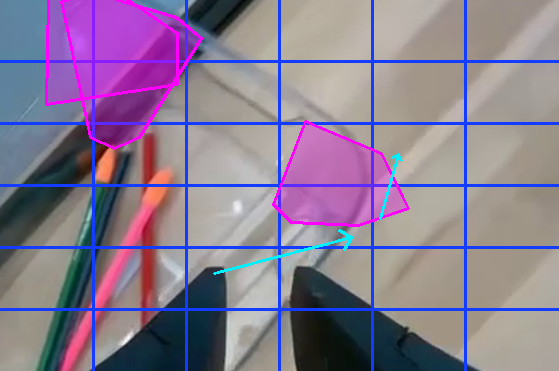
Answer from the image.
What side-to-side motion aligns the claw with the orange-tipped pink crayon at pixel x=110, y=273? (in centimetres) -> 7.6 left
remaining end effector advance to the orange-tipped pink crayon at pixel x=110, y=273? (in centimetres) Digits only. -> 18.2
